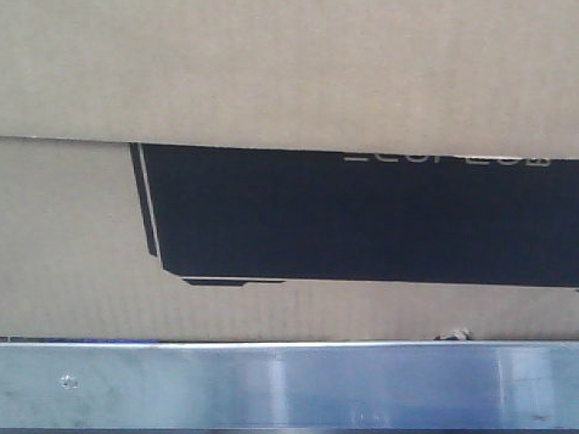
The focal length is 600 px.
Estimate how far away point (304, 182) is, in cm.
24.8
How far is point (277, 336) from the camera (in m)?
0.293
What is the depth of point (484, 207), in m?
0.253
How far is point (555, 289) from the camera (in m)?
0.278
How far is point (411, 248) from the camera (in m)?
0.265
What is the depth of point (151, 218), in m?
0.256
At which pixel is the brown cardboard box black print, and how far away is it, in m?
(219, 150), 0.240 m
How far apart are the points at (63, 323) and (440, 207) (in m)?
0.189
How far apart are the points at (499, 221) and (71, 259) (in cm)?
19.1
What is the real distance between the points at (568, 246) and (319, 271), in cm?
11.2
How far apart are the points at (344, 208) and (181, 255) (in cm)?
7.7
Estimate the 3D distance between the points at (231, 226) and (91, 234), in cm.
6.1
